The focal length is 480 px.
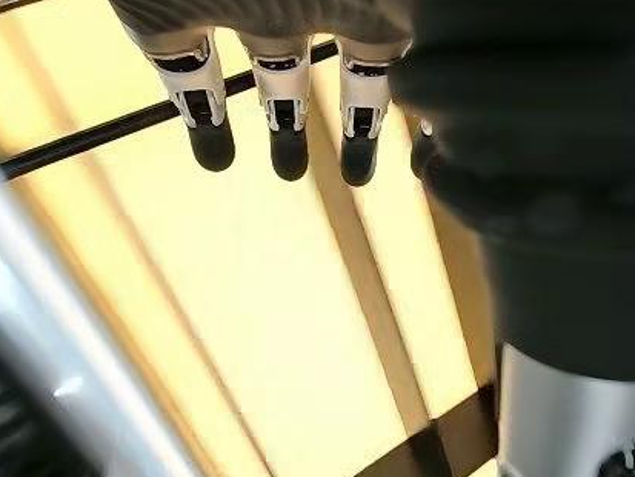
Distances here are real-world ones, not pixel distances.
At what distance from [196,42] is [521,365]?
3.85 inches

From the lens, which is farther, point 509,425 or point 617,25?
point 509,425

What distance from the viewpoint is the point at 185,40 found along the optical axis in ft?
0.363

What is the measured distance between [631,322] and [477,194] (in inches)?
0.95

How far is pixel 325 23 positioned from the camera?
0.094m

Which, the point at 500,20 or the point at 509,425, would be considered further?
the point at 509,425

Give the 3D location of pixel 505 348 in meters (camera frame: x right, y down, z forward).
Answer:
(0.028, 0.017, 0.071)

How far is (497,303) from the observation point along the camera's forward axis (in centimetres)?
6.8

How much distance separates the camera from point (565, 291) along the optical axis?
5.9 centimetres

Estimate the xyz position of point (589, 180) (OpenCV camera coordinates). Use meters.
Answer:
(0.030, -0.006, 0.054)

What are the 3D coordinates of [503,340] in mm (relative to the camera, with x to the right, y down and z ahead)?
(28, 15, 70)

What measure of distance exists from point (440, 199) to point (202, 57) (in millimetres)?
86

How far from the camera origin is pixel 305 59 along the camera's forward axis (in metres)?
0.151

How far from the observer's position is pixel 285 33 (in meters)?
0.095

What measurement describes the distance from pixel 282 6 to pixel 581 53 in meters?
0.053

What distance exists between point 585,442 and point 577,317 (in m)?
0.020

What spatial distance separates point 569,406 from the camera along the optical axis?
0.213ft

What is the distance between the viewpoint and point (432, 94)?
61 millimetres

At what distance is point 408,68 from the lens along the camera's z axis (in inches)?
2.50

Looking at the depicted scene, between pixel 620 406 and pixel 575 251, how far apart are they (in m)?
0.024
